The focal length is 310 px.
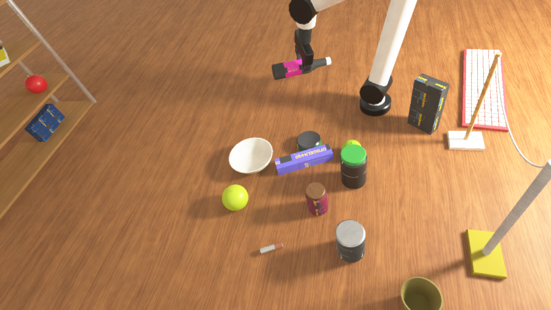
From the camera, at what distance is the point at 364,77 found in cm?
129.3

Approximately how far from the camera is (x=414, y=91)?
0.977 metres

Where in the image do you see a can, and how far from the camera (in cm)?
(308, 140), 108.8 cm

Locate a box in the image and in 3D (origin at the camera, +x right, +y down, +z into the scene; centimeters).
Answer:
[427,103], at (47.2, -16.1, 96.5)

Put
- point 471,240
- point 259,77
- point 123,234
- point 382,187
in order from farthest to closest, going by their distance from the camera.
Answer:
point 259,77 → point 123,234 → point 382,187 → point 471,240

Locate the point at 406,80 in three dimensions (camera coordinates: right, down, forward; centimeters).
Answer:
(51.7, -29.6, 123.1)

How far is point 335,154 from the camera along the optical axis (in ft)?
3.508

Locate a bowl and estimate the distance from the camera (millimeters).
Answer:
(251, 155), 1139 millimeters

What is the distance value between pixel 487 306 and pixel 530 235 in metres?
0.226

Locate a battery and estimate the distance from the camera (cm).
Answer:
(271, 248), 88.3 cm

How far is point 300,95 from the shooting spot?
1.303 m

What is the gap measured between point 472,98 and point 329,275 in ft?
2.597

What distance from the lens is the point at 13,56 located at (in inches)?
49.89

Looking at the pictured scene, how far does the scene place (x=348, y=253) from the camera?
0.779 metres

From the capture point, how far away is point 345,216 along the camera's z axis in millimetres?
916

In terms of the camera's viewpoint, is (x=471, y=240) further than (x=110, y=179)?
No

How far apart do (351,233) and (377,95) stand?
0.525 meters

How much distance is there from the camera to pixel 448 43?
1321mm

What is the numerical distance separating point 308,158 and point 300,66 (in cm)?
39.0

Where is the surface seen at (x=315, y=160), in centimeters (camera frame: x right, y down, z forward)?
(13.5, 2.0, 104.2)

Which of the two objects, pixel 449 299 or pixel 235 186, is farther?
pixel 235 186
